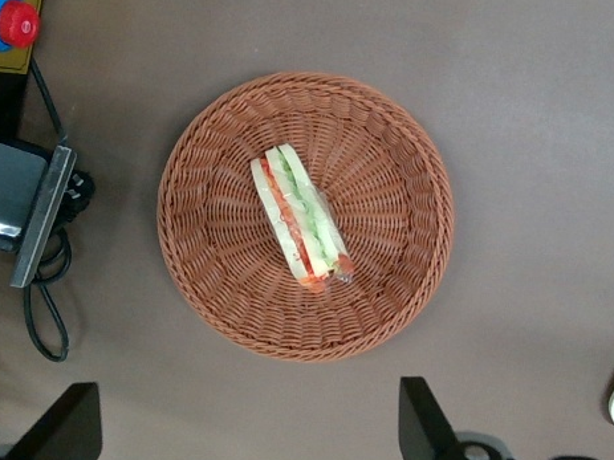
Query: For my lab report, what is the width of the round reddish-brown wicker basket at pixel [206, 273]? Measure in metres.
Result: about 0.292 metres
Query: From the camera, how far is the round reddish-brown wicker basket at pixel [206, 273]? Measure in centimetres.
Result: about 55.0 centimetres
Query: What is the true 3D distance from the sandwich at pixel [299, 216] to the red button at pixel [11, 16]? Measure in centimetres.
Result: about 30.9 centimetres
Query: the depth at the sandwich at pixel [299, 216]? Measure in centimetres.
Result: about 47.0 centimetres
